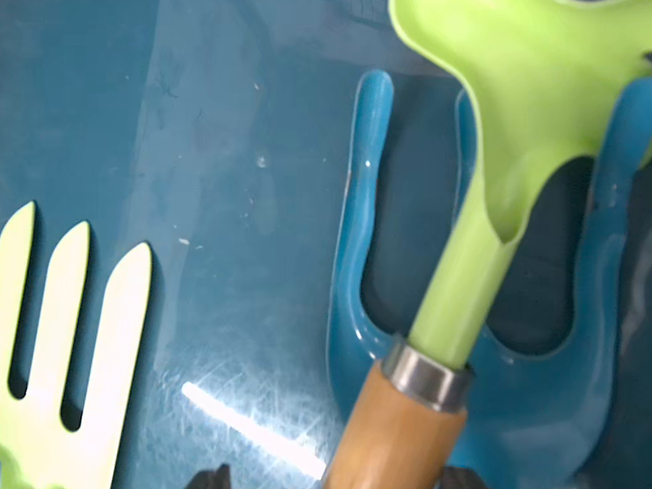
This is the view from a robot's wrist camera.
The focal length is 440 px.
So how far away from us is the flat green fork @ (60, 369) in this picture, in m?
0.148
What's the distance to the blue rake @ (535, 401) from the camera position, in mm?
109
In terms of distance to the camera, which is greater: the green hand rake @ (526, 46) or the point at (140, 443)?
point at (140, 443)
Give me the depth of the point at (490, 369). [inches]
4.4
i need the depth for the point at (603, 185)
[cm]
10.0
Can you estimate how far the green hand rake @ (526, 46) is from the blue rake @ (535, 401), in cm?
7.6
